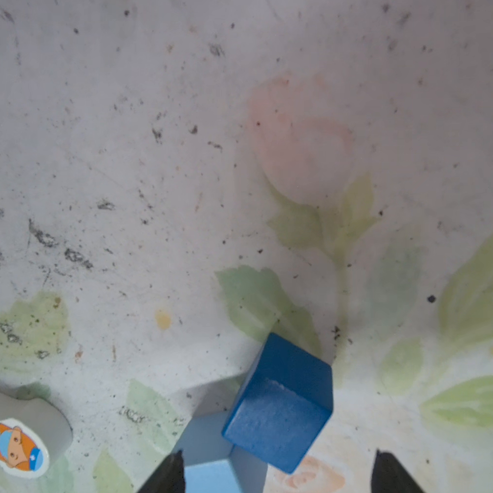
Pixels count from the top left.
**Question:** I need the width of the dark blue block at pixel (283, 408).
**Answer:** 30 mm

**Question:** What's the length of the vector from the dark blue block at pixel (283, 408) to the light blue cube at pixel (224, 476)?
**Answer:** 37 mm

